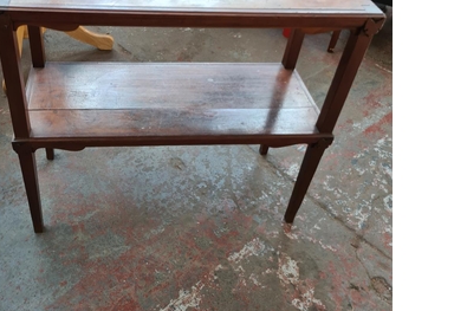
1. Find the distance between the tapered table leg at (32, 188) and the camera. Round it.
187 cm
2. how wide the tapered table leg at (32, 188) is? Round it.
4 cm
